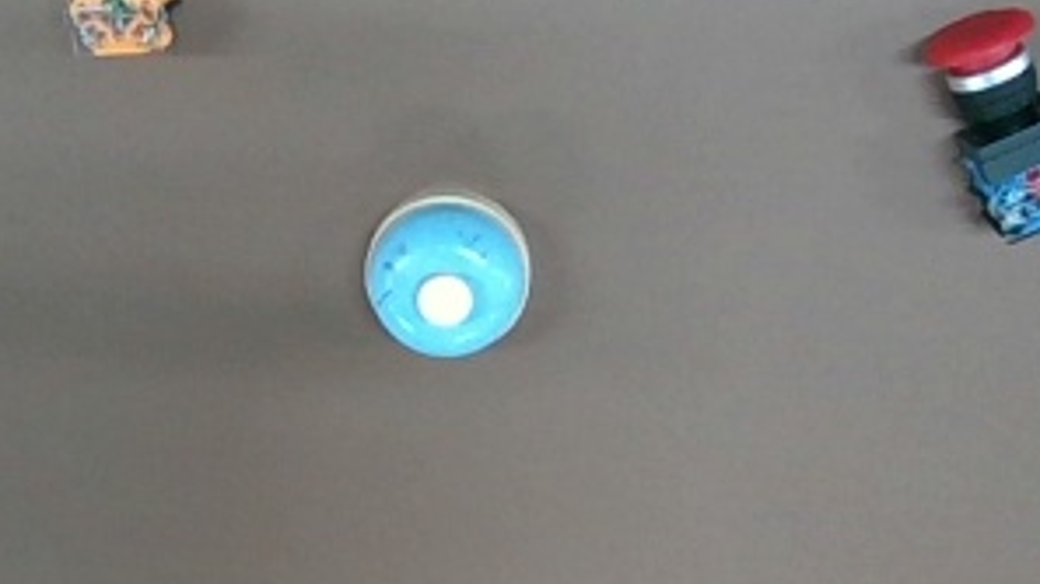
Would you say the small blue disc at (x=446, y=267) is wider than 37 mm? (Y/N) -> Y
